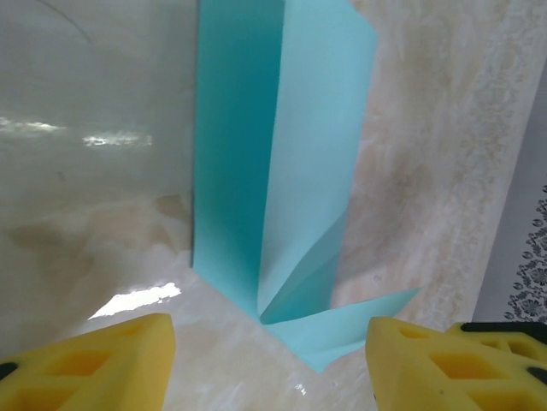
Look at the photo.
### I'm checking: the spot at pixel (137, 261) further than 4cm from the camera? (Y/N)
Y

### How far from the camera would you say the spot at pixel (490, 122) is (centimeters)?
35.5cm from the camera.

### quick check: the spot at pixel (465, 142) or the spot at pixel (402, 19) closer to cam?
I'd say the spot at pixel (402, 19).

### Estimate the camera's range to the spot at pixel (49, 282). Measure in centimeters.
That's 8.7cm.

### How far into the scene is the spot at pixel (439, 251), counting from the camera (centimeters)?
Roughly 33.7cm from the viewpoint.

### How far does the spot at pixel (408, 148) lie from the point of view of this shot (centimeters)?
Maybe 22.4cm.

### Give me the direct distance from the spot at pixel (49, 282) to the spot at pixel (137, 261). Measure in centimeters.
That's roughly 2.4cm.

